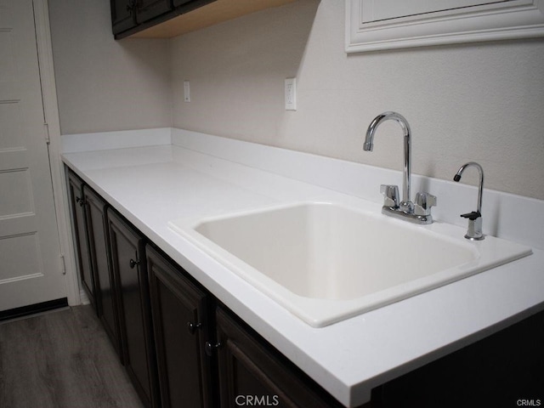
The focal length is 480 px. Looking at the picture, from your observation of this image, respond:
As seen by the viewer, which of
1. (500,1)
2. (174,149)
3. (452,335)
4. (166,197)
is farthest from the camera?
(174,149)

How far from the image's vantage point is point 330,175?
4.96 feet

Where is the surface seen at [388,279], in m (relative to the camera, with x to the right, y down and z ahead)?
(0.29, 0.19, 1.17)

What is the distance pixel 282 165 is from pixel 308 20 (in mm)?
500

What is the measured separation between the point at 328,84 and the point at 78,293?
2.01 m

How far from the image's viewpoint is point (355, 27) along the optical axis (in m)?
1.34

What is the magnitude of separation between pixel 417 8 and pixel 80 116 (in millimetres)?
1961

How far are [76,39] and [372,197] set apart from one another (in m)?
1.90

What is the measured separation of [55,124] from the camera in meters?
2.48

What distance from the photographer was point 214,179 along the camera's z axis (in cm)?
196

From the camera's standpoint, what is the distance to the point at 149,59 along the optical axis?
2674 millimetres

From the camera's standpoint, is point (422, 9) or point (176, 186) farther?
point (176, 186)

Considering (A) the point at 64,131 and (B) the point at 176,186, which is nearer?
(B) the point at 176,186

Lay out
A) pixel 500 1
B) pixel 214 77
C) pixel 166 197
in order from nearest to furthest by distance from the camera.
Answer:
pixel 500 1 → pixel 166 197 → pixel 214 77

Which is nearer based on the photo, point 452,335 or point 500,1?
point 452,335

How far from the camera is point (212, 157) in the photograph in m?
2.18

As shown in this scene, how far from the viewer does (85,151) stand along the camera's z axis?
2564mm

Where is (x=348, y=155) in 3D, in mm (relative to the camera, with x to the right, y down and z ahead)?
(235, -151, 1473)

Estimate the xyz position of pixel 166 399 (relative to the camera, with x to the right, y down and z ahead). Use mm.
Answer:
(-316, 583, 1427)

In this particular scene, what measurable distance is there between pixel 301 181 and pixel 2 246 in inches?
69.6

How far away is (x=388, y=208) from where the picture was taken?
1206mm

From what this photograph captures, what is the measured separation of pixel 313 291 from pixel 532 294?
0.63 m

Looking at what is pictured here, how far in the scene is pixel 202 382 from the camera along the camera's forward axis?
1.09m
